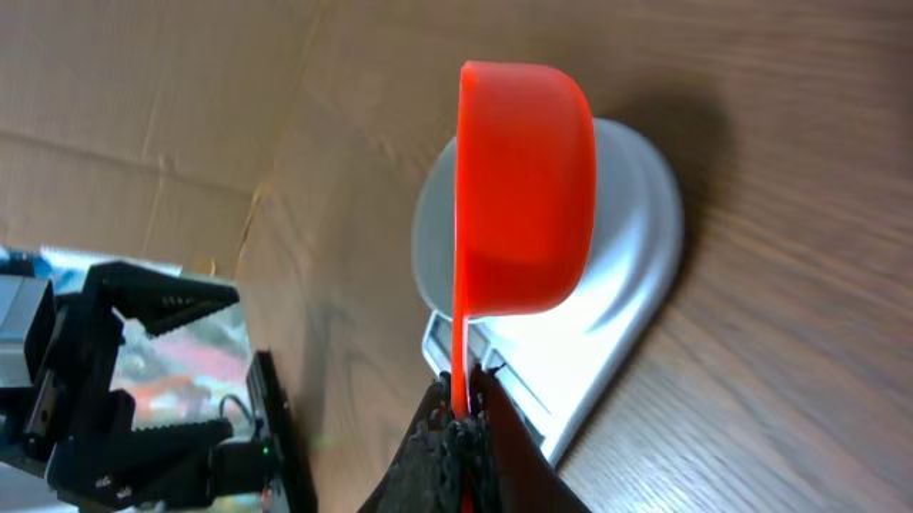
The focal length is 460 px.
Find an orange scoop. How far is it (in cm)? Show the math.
Position in the image: (524, 200)
Opposite edges: (455, 239), (588, 242)
Span in pixels = √((588 − 455)² + (242 − 239)²) = 133 px
True span ≈ 2.9 cm
Distance from the camera = focal length × true span / span in pixels = 460 × 2.9 / 133 = 10.0 cm
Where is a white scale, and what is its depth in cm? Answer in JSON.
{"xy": [559, 348], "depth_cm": 26.8}
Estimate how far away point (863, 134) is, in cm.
19.5
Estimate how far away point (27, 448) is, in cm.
23.3
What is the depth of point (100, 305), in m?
0.287
